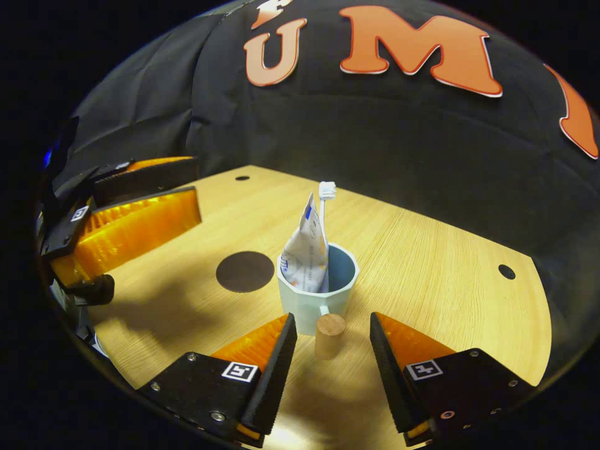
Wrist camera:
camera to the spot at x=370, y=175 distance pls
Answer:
Close to 52.5 cm.
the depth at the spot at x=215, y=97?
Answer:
That's 68.1 cm.
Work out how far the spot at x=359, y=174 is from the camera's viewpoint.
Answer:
Somewhere near 53.6 cm.
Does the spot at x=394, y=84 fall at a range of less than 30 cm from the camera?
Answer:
Nope
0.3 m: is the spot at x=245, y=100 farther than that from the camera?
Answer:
Yep
